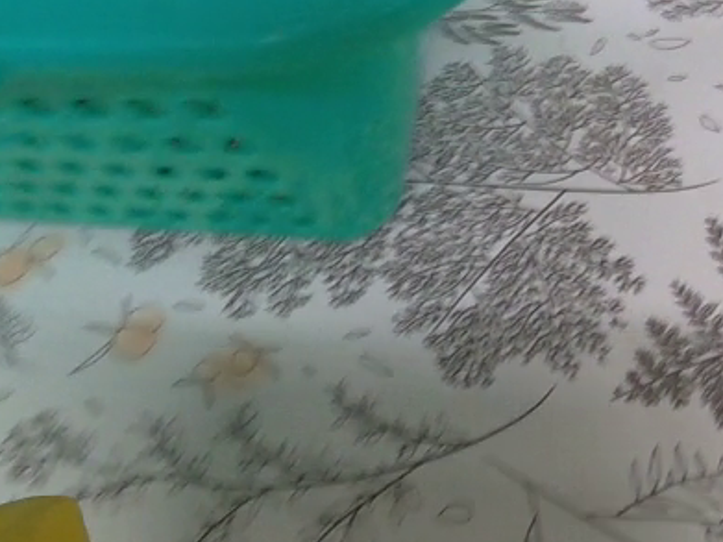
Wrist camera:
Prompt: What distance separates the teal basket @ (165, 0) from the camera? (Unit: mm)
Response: Maybe 84 mm.

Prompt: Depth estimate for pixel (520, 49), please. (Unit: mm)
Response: 214 mm, roughly.

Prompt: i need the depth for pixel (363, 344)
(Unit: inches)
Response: Depth: 7 in.

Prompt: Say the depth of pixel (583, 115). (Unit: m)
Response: About 0.20 m.

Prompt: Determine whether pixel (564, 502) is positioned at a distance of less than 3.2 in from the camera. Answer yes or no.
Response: no

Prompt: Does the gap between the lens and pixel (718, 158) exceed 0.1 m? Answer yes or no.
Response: yes

